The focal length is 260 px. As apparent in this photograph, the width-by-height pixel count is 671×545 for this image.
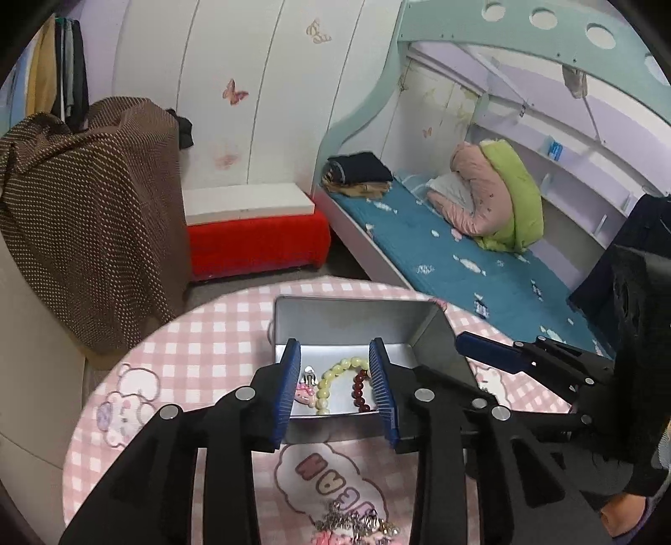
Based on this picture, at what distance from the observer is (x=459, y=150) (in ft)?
4.15

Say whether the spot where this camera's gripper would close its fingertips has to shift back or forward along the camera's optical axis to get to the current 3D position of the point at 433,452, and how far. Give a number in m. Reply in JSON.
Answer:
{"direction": "back", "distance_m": 0.077}

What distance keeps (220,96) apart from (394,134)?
3.457 feet

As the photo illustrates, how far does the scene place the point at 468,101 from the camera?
1403mm

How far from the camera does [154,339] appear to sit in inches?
7.94

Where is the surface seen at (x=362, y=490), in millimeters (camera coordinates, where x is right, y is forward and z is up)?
(19, 147, -158)

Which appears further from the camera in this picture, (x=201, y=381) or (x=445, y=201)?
(x=445, y=201)

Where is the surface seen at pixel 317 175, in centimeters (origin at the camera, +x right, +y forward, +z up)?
(-10.9, 139.6, 60.0)

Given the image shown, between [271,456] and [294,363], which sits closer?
[294,363]

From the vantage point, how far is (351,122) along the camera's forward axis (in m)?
1.26

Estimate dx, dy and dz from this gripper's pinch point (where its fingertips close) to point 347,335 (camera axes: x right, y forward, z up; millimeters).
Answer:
(10, 106, -16)

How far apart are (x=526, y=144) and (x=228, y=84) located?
1796 millimetres

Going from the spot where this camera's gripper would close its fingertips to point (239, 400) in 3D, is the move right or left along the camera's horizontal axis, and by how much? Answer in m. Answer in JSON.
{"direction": "left", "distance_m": 0.031}

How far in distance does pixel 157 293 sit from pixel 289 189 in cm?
93.5

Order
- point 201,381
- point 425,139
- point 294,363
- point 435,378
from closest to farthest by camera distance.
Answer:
point 294,363 < point 435,378 < point 201,381 < point 425,139

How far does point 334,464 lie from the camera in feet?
0.53

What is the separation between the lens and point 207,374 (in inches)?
7.68

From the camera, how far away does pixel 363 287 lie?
321 millimetres

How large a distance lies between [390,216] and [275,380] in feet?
3.89

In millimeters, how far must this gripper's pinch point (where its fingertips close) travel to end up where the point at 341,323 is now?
92

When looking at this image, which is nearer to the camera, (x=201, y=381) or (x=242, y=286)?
(x=201, y=381)

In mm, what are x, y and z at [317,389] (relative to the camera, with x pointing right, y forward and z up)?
(-16, 207, -92)

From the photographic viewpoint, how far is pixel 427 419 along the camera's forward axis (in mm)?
67

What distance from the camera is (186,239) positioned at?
903 mm

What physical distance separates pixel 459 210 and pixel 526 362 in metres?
1.34

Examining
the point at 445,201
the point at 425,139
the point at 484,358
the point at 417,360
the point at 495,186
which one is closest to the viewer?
the point at 484,358

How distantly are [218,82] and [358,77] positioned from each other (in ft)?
2.40
